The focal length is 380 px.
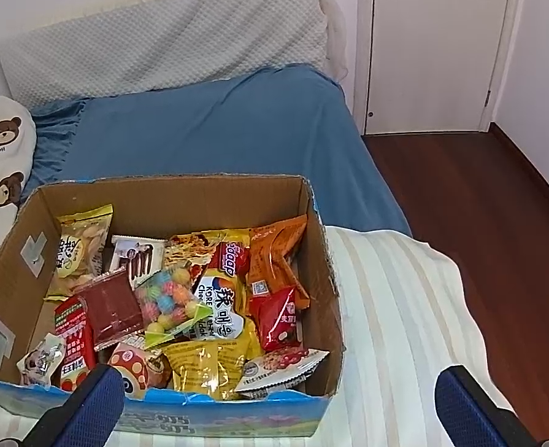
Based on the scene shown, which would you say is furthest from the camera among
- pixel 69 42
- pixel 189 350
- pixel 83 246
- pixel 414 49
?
pixel 414 49

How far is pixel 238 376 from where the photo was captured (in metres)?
0.318

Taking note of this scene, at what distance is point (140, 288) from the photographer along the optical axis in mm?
372

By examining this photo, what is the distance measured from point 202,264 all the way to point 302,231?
114mm

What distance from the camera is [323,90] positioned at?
4.648 ft

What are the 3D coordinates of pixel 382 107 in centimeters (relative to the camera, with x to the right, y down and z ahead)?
(57.5, -63.3, 191.9)

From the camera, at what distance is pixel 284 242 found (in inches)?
15.59

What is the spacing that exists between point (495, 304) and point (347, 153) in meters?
0.812

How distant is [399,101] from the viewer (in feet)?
6.244

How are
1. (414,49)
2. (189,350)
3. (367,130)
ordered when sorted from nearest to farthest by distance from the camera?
(189,350), (414,49), (367,130)

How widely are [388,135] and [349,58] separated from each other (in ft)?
1.677

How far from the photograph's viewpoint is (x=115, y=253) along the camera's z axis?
421mm

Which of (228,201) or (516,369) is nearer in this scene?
(228,201)

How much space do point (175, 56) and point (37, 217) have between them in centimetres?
133.7

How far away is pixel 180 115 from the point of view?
1.373 meters

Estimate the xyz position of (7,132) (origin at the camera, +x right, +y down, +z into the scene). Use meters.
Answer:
(-1.050, -0.386, 1.194)

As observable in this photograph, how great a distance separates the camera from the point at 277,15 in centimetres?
145.1

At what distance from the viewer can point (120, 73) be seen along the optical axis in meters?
1.514

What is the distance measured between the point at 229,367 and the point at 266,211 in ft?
0.621

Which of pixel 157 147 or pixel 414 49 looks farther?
pixel 414 49

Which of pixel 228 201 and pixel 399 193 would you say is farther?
pixel 399 193

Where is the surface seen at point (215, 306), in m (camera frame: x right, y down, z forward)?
(-0.059, 0.082, 0.368)

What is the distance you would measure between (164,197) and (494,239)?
4.963ft
